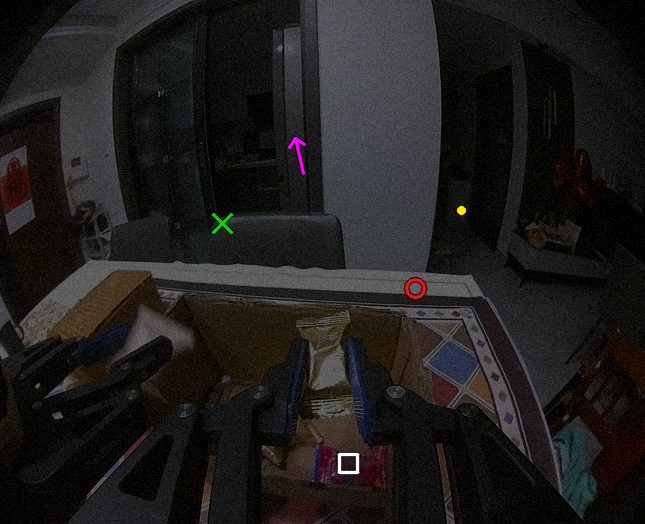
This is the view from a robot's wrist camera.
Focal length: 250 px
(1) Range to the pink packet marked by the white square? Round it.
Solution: 20 cm.
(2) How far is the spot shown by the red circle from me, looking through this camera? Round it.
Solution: 50 cm.
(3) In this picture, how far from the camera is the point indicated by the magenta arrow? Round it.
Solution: 123 cm.
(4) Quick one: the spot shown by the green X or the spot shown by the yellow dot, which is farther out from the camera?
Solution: The spot shown by the yellow dot.
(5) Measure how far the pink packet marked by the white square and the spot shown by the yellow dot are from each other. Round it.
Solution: 346 cm.
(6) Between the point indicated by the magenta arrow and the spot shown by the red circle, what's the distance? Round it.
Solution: 114 cm.
